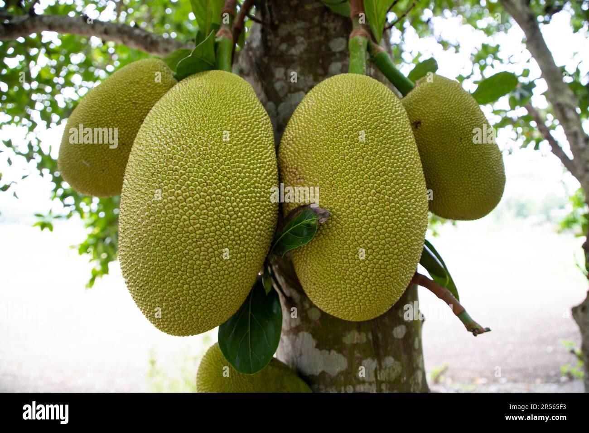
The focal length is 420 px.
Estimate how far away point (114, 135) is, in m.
0.97
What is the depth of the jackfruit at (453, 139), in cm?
95.5
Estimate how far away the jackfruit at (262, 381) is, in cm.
97.3
